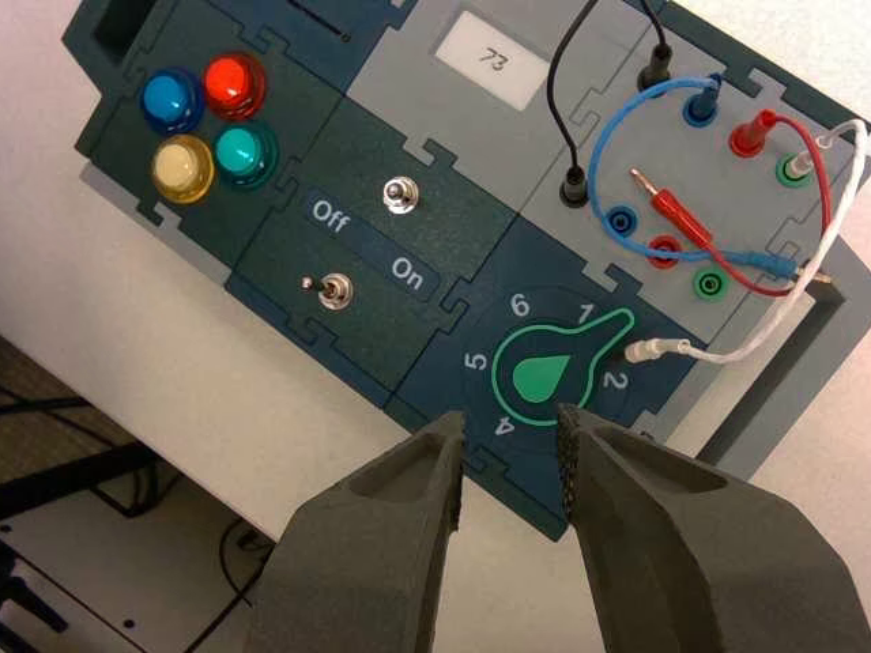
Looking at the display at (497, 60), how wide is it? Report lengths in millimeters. 25
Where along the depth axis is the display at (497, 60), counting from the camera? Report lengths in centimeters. 25.8
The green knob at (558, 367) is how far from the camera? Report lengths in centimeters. 23.7
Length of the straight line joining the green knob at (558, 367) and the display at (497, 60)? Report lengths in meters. 0.140
